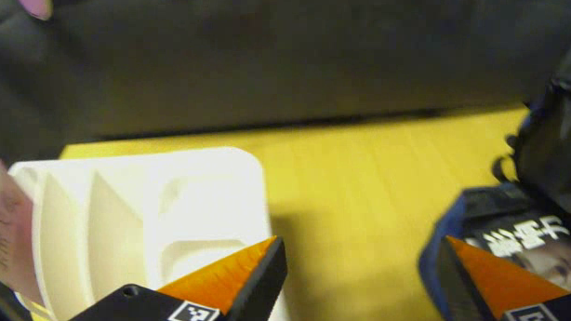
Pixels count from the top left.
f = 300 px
the dark-covered book located at (547, 254) depth (cm) = 23.1
point (149, 61) depth (cm) = 38.5
point (259, 56) depth (cm) = 38.6
point (218, 210) depth (cm) = 24.5
point (272, 17) depth (cm) = 32.9
